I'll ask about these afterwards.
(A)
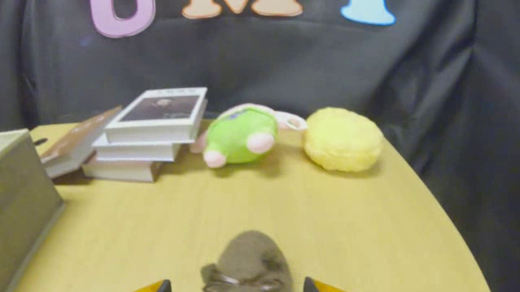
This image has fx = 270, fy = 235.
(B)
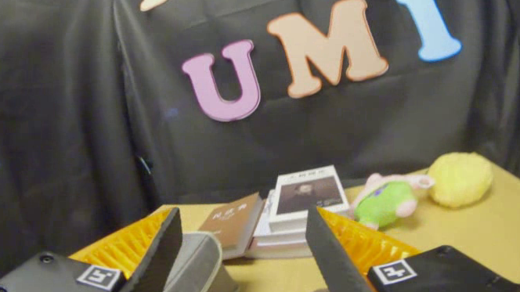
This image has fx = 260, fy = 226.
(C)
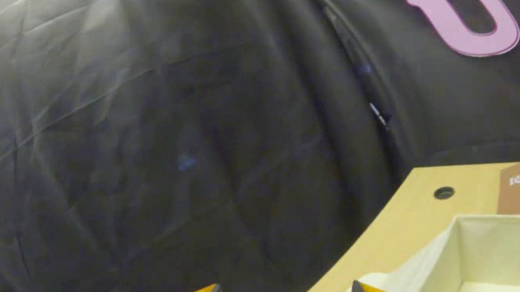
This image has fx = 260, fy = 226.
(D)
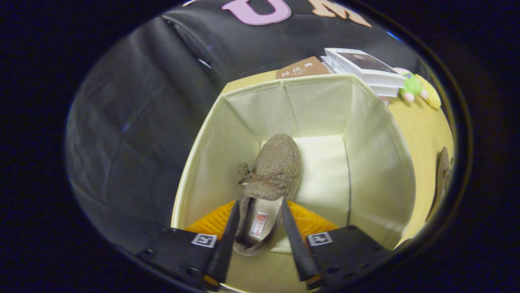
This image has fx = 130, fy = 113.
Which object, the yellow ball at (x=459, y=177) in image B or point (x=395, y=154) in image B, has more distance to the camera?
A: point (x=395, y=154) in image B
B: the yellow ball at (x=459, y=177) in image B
A
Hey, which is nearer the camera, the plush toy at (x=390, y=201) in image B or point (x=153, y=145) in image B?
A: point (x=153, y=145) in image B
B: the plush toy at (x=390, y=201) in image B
B
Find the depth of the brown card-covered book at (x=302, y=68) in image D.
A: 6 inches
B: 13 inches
B
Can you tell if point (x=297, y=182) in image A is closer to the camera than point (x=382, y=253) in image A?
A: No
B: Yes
A
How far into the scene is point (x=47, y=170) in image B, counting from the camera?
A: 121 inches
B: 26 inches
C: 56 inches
B
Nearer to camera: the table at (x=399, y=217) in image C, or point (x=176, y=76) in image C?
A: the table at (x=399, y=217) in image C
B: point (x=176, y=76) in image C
A
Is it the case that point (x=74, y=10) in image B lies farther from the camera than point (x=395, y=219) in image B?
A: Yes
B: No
A
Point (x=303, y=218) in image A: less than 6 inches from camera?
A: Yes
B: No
B
